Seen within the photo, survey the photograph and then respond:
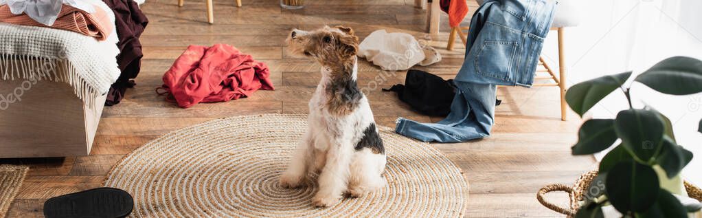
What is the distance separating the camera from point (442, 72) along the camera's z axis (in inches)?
127

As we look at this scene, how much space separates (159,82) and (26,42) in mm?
985

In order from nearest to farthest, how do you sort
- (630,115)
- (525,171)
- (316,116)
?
(630,115)
(316,116)
(525,171)

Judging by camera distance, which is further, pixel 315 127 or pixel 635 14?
pixel 635 14

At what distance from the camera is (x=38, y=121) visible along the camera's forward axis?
2.18 meters

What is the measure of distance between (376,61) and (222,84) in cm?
78

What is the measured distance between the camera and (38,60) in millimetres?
2066

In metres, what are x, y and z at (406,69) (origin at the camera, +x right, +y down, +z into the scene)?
(0.27, -0.19, 3.22)

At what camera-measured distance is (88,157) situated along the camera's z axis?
2.39 metres

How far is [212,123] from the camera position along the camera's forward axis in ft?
8.83

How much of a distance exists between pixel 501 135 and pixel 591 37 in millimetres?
599

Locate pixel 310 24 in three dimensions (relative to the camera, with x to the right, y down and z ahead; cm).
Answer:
(-24, -49, 383)

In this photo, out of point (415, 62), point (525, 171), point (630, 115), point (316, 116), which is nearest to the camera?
point (630, 115)

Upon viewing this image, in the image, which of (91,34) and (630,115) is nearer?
(630,115)

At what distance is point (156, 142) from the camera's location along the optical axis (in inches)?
99.2

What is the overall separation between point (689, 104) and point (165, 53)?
2.38 meters

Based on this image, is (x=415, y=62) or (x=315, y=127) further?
(x=415, y=62)

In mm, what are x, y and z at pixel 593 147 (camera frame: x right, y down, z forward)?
(478, 76, 1307)

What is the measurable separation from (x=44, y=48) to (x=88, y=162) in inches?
18.9

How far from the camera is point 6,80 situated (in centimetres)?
211

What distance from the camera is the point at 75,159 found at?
238cm

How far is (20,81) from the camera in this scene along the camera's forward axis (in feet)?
6.89

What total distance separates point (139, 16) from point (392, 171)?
1.32 metres
